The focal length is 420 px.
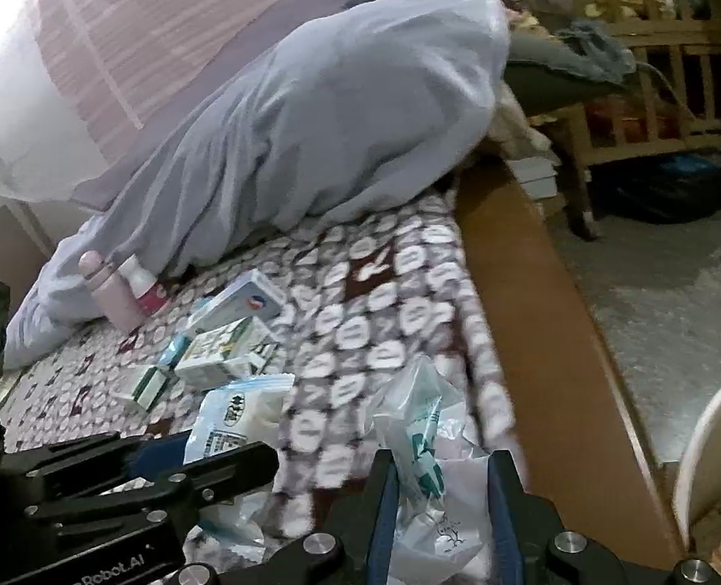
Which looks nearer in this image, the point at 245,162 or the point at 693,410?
the point at 245,162

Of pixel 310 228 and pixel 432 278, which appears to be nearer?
pixel 432 278

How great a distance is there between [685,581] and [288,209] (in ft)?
1.539

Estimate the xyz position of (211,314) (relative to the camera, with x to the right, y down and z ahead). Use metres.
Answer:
(-0.147, 0.018, 0.394)

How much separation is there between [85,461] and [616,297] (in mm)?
921

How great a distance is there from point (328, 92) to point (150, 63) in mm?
433

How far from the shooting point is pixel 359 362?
0.915ft

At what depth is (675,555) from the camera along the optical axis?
0.329ft

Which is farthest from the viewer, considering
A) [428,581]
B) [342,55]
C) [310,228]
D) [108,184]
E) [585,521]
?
[108,184]

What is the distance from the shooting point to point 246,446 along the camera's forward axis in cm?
15.9

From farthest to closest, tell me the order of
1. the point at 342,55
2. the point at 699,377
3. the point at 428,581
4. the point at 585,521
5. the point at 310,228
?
the point at 699,377 → the point at 310,228 → the point at 342,55 → the point at 585,521 → the point at 428,581

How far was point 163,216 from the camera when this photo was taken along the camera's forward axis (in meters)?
0.574

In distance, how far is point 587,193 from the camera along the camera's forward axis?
2.976ft

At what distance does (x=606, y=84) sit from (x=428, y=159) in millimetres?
259

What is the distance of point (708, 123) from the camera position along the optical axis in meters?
0.698

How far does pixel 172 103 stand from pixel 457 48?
49.7cm

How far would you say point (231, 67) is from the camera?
1.919ft

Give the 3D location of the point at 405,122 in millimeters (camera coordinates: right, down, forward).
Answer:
(35, -155, 357)

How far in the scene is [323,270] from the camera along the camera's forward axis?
405 mm

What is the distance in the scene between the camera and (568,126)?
0.822 meters

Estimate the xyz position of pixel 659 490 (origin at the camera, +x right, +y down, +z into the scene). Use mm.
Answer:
(123, 80, 126)

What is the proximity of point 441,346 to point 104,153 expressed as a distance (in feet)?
2.372
